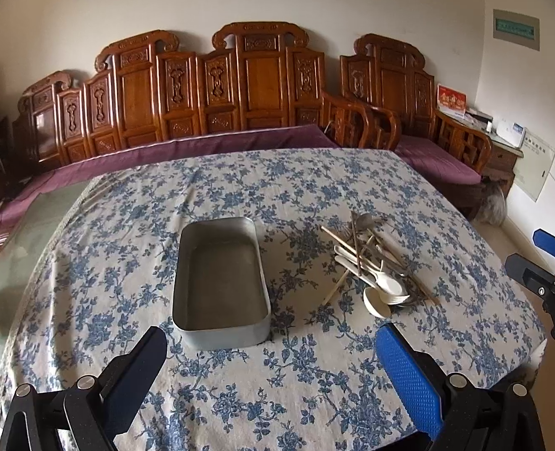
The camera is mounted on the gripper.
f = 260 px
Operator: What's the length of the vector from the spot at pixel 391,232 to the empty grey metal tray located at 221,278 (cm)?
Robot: 34.8
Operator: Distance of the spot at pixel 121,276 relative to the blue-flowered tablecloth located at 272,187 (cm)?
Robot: 39.3
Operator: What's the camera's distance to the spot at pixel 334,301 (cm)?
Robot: 36.5
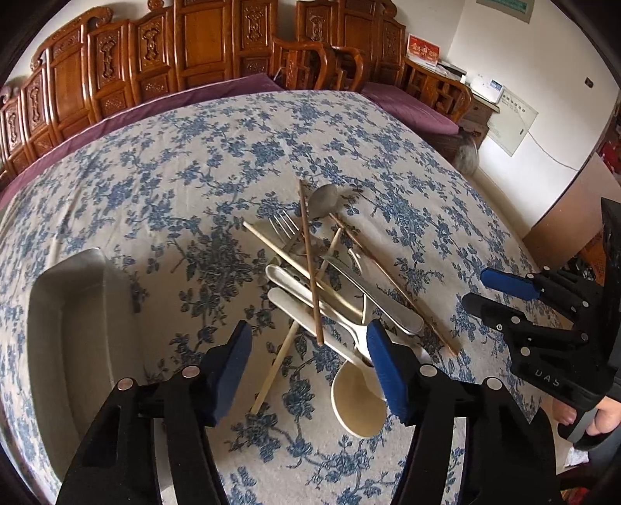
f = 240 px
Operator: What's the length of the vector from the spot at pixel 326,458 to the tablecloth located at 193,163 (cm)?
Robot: 37.7
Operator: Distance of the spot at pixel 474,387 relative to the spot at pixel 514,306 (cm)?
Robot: 28.1
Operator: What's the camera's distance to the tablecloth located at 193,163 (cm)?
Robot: 29.2
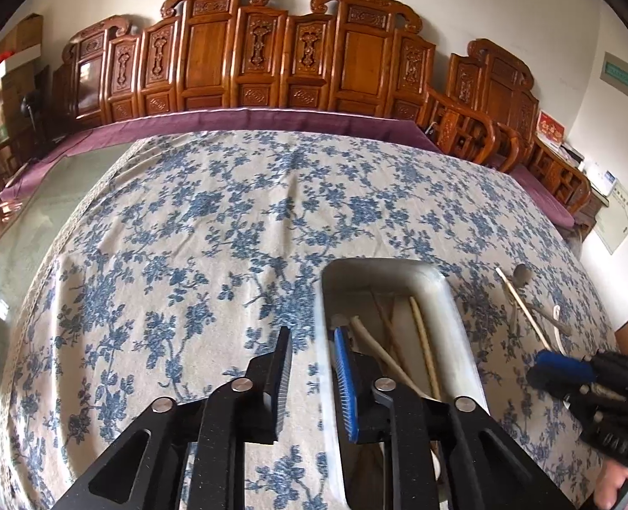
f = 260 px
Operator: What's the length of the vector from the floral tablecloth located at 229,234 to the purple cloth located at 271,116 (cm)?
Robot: 81.3
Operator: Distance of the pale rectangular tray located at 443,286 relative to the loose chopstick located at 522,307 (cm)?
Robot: 18.3
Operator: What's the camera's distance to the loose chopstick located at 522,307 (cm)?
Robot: 28.0
